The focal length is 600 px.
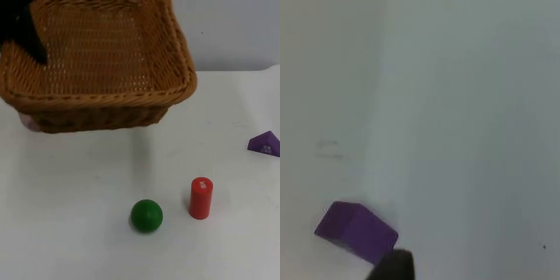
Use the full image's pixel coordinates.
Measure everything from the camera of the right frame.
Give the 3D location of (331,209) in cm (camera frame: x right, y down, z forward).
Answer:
(-6.7, 5.3, 45.8)

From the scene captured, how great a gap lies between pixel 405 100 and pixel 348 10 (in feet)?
0.359

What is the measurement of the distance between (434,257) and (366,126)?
0.403 ft

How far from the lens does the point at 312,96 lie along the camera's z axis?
50.9cm

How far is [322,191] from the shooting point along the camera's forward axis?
18.50 inches

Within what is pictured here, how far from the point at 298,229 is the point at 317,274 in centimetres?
3.8

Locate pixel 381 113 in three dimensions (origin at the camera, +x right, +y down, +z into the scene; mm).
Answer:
(-32, -22, 499)

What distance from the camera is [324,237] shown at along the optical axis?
0.442 meters

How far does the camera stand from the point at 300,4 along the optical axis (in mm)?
554

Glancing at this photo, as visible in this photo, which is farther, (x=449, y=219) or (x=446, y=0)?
(x=446, y=0)

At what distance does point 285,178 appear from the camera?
476mm

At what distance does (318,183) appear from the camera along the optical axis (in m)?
0.473

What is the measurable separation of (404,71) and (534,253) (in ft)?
0.621

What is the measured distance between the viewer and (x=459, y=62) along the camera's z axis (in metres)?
0.520

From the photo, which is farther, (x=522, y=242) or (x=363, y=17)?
(x=363, y=17)

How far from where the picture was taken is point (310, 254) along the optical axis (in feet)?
1.469

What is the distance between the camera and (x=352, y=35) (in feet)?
1.760

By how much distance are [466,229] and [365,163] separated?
0.317 ft

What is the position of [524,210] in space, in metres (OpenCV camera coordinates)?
(0.080, 0.054, 0.457)

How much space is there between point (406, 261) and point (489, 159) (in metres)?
0.373
